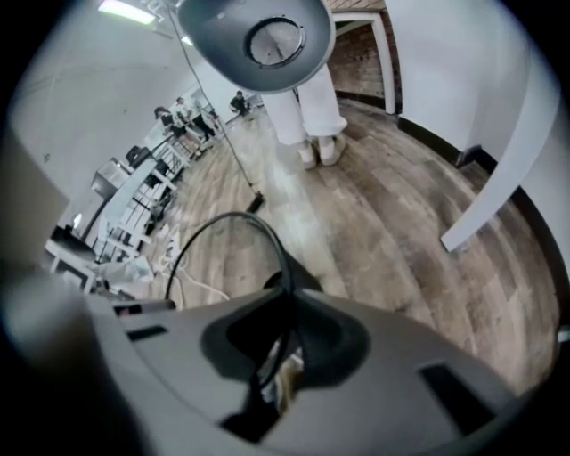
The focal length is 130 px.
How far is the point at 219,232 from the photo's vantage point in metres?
0.721

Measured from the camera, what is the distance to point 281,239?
523mm

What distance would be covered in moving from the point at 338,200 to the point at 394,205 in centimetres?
20.5

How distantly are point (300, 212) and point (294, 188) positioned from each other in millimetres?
162

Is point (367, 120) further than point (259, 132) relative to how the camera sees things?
No

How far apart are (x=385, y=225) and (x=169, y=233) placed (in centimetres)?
169.6

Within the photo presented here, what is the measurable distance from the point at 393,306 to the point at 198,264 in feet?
2.902

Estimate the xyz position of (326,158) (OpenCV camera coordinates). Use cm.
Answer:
(19.3, -32.4, 61.1)

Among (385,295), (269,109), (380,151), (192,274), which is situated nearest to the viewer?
(385,295)

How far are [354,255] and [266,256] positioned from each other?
0.315 m

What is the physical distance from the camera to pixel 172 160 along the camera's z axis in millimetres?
3027

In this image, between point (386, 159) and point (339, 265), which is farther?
point (386, 159)

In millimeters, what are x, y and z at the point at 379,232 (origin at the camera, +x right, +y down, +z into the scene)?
(296, 25, 379)

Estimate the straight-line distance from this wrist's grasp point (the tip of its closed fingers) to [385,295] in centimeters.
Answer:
35.3

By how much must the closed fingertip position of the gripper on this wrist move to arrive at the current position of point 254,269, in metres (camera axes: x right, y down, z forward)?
(-0.123, 0.125, 0.396)

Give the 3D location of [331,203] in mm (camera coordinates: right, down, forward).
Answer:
(176, -82, 512)

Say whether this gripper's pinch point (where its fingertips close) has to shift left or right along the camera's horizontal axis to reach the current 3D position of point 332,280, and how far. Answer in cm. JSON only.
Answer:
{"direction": "right", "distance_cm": 14.1}

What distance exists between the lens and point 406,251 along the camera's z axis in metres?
0.314

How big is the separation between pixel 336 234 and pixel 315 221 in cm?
9.7

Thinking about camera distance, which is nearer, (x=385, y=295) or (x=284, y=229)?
(x=385, y=295)

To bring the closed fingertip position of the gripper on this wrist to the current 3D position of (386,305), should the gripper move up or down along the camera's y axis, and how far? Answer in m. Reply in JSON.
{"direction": "down", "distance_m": 0.163}

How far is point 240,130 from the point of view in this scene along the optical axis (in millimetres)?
2246

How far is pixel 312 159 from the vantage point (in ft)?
2.122

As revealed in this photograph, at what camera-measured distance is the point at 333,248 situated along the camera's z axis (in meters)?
0.420

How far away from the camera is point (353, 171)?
550 mm

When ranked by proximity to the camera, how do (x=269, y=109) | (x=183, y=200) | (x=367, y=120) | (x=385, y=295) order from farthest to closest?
(x=183, y=200)
(x=367, y=120)
(x=269, y=109)
(x=385, y=295)

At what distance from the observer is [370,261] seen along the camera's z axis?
1.151ft
